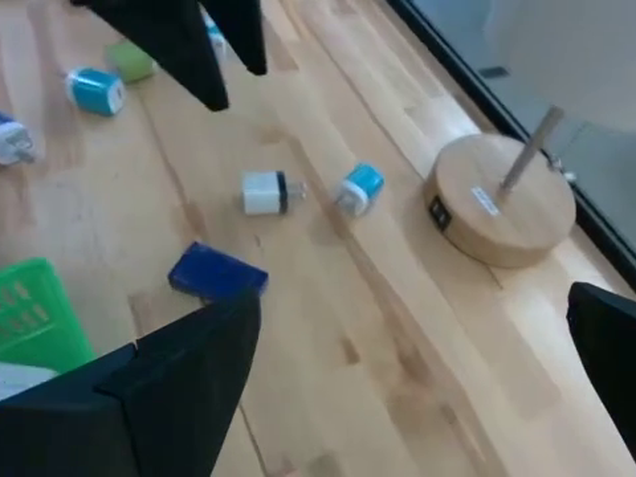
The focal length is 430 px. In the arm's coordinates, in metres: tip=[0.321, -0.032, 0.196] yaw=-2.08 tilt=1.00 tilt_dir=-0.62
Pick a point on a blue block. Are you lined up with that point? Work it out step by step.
Blue block: at (210, 276)
Where the gripper would land if it went straight down: (343, 455)
Error right in the picture: about -0.104 m
Error up in the picture: about 0.108 m
Picture right, in the arm's axes = (cos(yaw), sin(yaw)) = (cos(-2.08), sin(-2.08)) = (-0.487, -0.873)
Picture up, in the arm's axes = (-sin(yaw), cos(yaw)) = (0.873, -0.487)
Move = error right * picture right + error up * picture up = -0.104 * (-0.487, -0.873) + 0.108 * (0.873, -0.487) = (0.145, 0.038) m
Goal = tip + move = (0.321, -0.032) + (0.145, 0.038) = (0.466, 0.006) m
Length of the move = sqrt(0.145^2 + 0.038^2) = 0.150 m
Lined up (within 0.02 m)? 0.150 >= 0.02, so no
